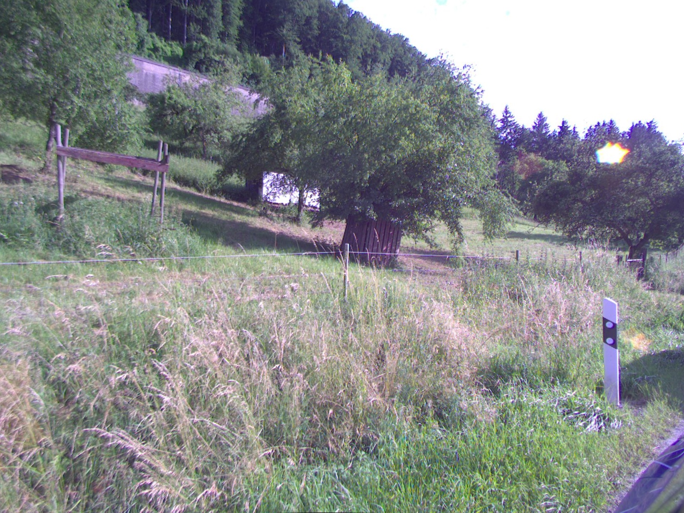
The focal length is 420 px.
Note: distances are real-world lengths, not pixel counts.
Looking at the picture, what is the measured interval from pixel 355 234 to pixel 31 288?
9223 mm

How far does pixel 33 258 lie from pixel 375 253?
29.1 ft

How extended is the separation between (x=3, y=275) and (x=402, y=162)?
9119mm

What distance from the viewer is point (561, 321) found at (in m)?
6.70

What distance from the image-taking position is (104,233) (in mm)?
7124

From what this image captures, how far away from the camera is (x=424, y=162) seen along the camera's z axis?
467 inches

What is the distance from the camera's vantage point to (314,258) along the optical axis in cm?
1099

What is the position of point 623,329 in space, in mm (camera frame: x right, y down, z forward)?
(4512, 1132, 6991)

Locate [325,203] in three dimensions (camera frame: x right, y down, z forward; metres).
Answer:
(-0.54, -1.61, 13.29)

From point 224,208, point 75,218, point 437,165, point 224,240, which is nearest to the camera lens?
point 75,218

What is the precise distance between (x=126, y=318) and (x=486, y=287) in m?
5.98

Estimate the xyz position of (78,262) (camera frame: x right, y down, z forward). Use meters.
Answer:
(-4.03, 0.09, 6.35)

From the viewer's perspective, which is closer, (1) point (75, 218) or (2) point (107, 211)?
(1) point (75, 218)

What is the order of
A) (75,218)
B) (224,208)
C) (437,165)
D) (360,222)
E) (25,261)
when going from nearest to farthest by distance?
(25,261) < (75,218) < (437,165) < (360,222) < (224,208)

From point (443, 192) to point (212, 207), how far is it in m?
8.83

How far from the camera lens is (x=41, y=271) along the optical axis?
226 inches

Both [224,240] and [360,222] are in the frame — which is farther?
[360,222]

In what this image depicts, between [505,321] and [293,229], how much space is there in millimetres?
11403

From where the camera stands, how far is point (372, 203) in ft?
39.1

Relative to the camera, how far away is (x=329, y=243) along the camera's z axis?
655 inches

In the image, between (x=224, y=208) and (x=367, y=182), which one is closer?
(x=367, y=182)

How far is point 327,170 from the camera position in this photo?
1231 cm

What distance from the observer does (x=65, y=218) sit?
6.84 metres
